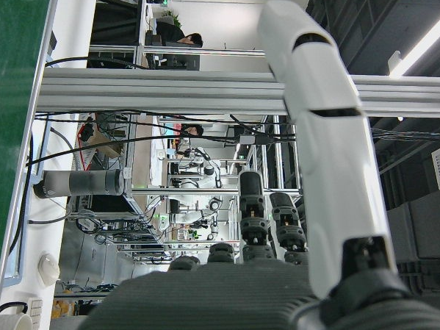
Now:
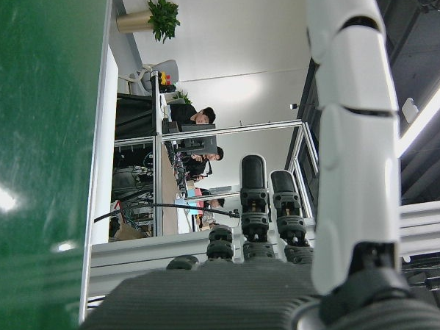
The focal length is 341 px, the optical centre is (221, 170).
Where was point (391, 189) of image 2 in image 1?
moved
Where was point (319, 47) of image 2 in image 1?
moved
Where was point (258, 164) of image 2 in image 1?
moved
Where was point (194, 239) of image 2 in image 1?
[144, 75]
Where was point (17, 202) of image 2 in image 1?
out of view
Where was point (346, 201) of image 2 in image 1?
moved
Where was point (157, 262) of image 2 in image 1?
[110, 87]
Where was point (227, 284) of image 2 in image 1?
on the gripper
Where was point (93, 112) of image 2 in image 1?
out of view
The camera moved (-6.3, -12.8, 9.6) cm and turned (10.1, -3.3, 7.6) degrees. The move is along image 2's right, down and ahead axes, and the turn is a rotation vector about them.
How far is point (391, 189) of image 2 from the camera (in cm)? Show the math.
Match in image 1: it moved, so can't triangulate
Depth ≈ 9.9 cm
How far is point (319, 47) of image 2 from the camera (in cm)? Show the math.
Match in image 1: it moved, so can't triangulate
Depth ≈ 12.3 cm
